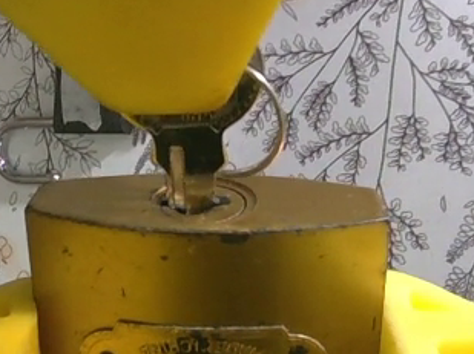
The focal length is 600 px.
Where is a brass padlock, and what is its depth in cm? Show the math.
Location: (206, 261)
Edges: (39, 316), (382, 316)
Size in pixels = 382 - 39 = 343 px
Real size ≈ 4.5 cm
Distance from the camera = focal length · real size / size in pixels = 600 · 4.5 / 343 = 7.9 cm
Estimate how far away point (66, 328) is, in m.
0.075
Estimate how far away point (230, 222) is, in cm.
7.4
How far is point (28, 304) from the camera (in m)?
0.081
